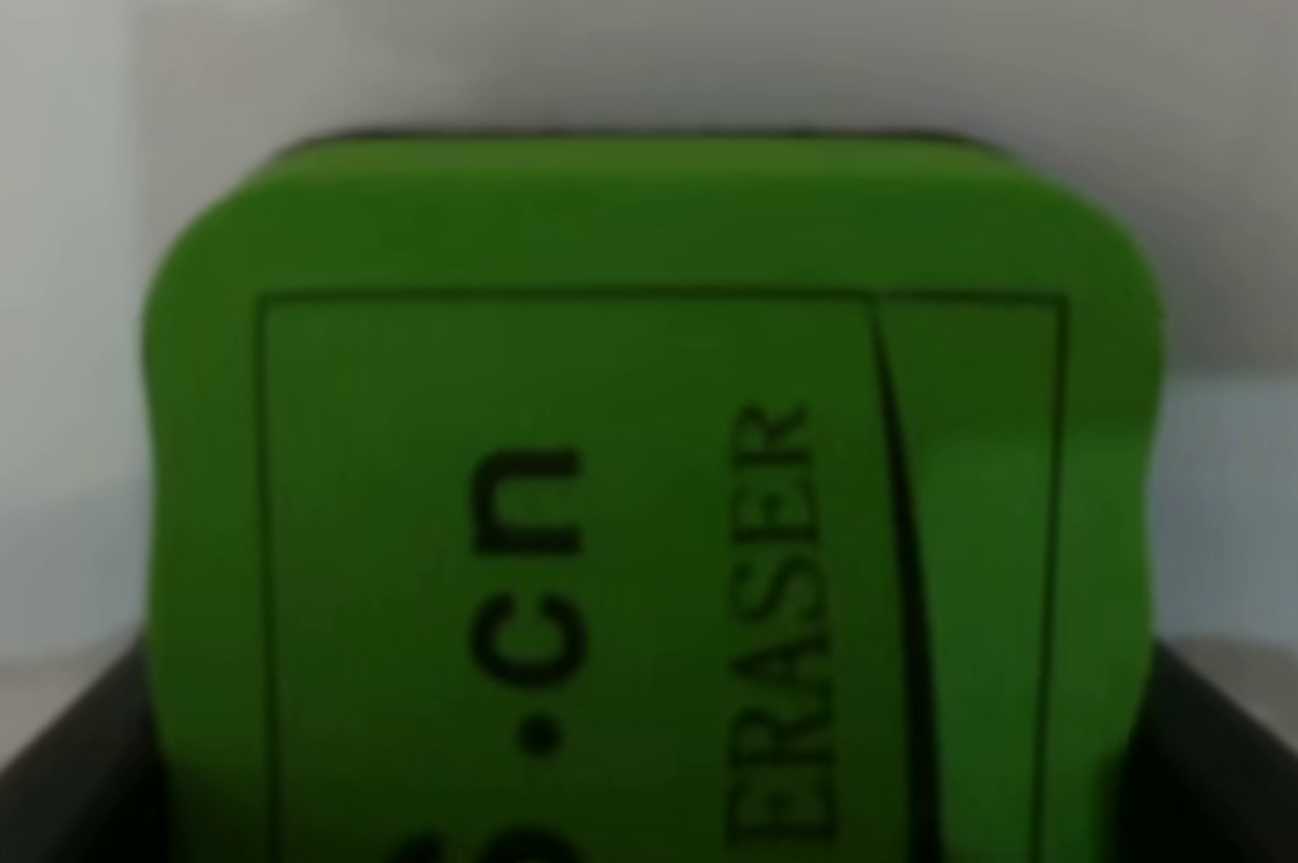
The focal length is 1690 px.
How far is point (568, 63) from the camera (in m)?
0.111
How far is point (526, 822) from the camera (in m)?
0.097
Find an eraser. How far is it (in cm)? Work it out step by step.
Location: (644, 528)
Edges: (153, 542), (1144, 542)
Apparent size = 1144 - 153 = 991 px
Actual size: about 5.5 cm
Distance = focal length * actual size / apparent size = 1690 * 5.5 / 991 = 9.4 cm
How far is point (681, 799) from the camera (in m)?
0.097
